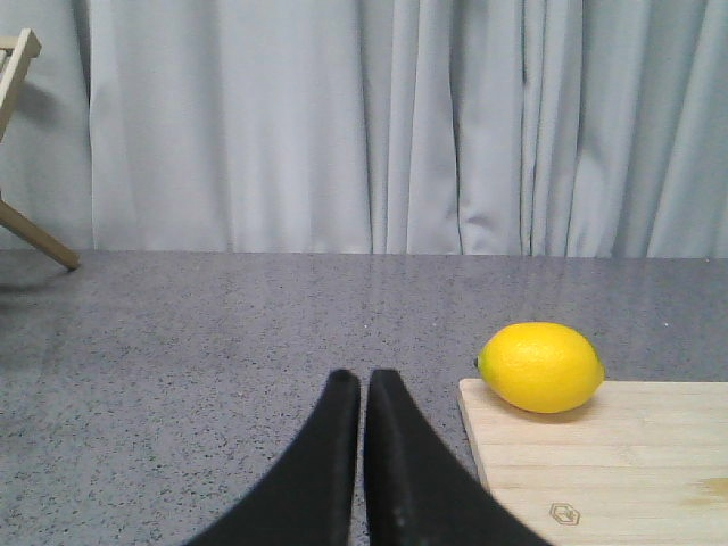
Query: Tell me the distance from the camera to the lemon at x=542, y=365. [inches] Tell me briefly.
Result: It's roughly 15.7 in from the lens.
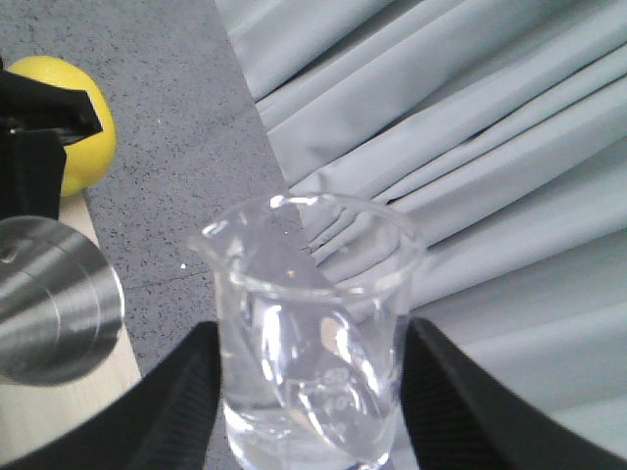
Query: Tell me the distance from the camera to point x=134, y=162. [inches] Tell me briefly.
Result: It's roughly 16.4 in from the lens.
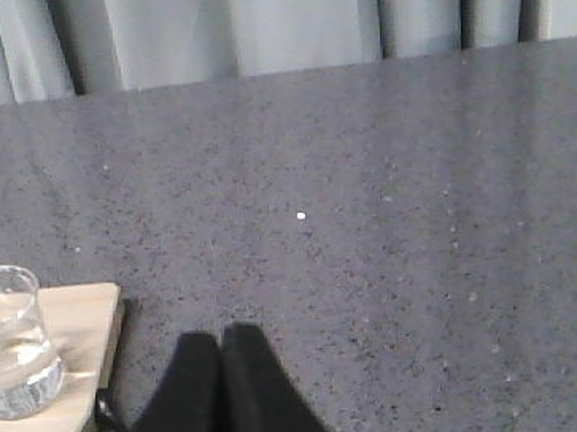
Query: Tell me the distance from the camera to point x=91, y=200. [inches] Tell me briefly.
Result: It's roughly 22.7 in from the lens.
